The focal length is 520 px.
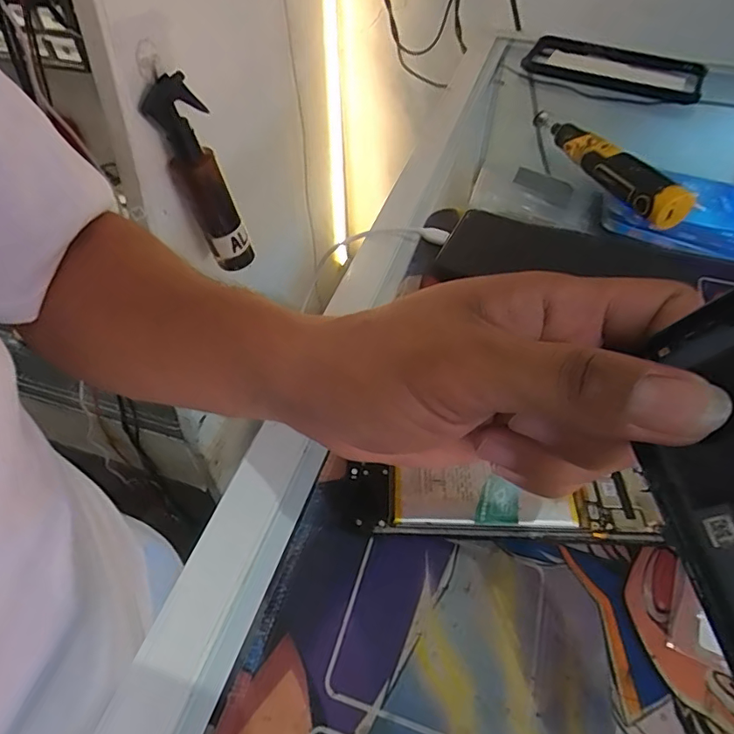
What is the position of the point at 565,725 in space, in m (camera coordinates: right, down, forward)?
(0.073, 0.132, 0.192)

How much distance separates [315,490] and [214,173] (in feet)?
1.00

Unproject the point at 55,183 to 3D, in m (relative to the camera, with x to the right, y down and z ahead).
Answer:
(-0.159, -0.093, 0.267)

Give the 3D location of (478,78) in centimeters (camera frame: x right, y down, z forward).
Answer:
(13.0, -33.8, 61.0)

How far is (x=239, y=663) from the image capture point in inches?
8.16

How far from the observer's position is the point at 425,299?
0.17 m

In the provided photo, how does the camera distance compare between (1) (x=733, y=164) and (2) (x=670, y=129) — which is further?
(1) (x=733, y=164)

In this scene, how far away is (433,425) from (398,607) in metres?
0.11

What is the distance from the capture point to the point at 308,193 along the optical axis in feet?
2.27

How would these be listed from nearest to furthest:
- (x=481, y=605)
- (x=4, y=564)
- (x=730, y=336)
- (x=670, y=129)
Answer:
(x=730, y=336)
(x=4, y=564)
(x=481, y=605)
(x=670, y=129)

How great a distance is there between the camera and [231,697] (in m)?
0.20

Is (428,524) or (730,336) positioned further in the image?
(428,524)

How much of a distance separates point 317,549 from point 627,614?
0.438ft

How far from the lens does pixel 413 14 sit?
0.60m

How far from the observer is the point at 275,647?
21.0cm

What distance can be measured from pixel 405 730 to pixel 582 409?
0.464ft

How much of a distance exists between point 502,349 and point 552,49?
0.57 metres

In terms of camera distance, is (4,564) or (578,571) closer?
(4,564)

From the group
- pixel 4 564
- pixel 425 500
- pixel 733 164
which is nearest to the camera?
pixel 4 564

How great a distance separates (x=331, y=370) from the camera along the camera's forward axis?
0.17m

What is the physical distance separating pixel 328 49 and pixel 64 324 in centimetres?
52.1

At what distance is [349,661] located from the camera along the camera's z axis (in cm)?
20.6

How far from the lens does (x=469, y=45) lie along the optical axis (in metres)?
0.59
